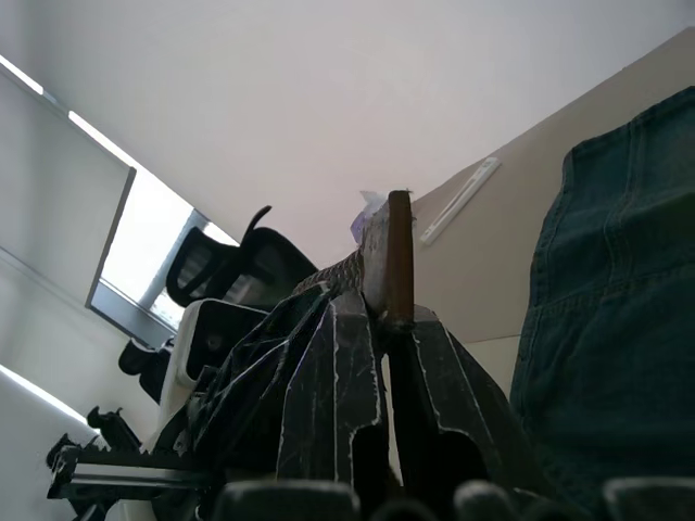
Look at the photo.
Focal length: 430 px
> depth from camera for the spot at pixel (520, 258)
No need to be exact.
~0.42m.
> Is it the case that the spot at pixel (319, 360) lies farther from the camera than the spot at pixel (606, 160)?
Nope.
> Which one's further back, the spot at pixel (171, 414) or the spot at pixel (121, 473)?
The spot at pixel (171, 414).
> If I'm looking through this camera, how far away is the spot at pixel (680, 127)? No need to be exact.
~0.34m.
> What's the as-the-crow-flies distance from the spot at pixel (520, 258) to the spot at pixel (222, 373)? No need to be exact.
~0.34m.
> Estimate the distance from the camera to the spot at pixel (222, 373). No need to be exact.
~0.15m.
